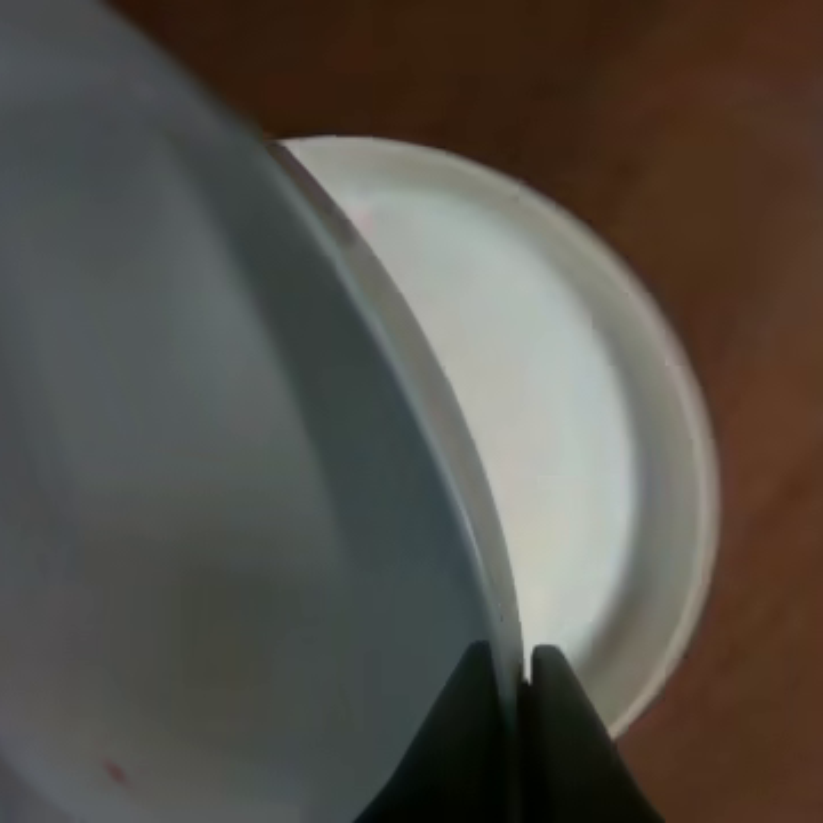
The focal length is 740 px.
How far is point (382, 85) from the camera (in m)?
0.194
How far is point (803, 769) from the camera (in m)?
0.219
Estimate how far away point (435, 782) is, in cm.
6.0
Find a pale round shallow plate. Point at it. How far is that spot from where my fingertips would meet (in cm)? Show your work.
Where the fingertips would meet: pixel (510, 681), depth ≈ 9.5 cm
Pale round shallow plate: pixel (556, 350), depth ≈ 19.5 cm
Ahead = object depth − fingertip depth = 19.5 − 9.5 = 10.0 cm
Right of the fingertips ≈ 1.2 cm
Down from the fingertips ≈ -5.0 cm
Straight-line distance = √(ahead² + right² + down²) = √(10.0² + 1.2² + (-5.0)²) = 11.2 cm
